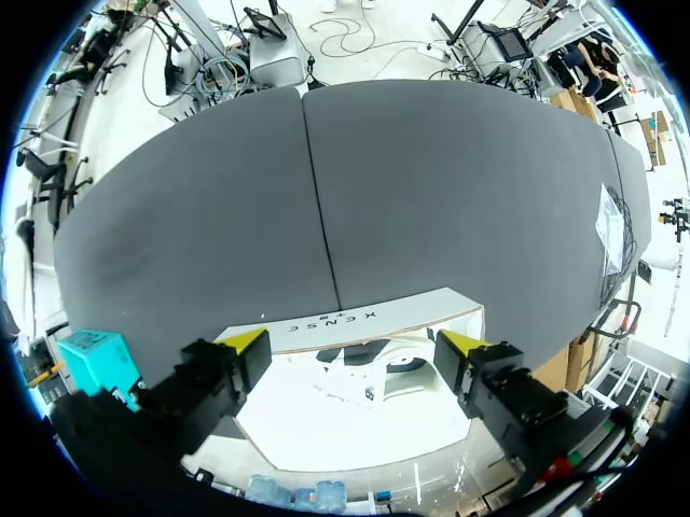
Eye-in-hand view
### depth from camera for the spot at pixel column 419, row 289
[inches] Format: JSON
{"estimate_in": 13.5}

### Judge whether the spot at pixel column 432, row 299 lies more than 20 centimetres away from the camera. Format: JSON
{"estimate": true}

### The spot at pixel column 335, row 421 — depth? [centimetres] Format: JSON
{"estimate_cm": 34.0}

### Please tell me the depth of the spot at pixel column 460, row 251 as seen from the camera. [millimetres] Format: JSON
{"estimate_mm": 341}

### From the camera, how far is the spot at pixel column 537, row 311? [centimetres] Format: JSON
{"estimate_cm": 36.6}

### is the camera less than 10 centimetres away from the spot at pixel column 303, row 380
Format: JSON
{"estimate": false}

